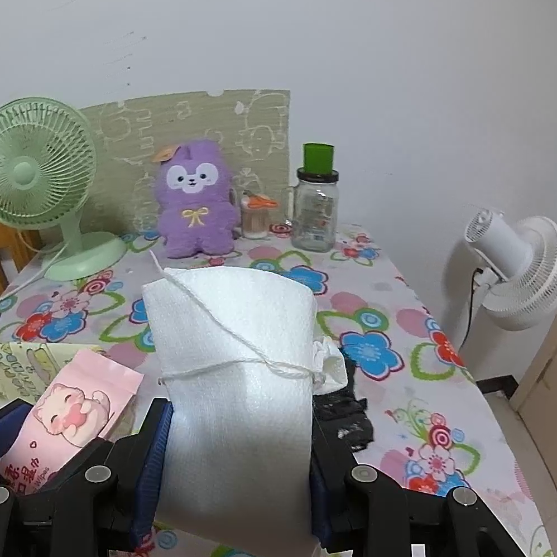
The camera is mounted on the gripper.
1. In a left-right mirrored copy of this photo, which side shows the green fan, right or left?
right
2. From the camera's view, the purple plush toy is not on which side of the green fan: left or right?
left
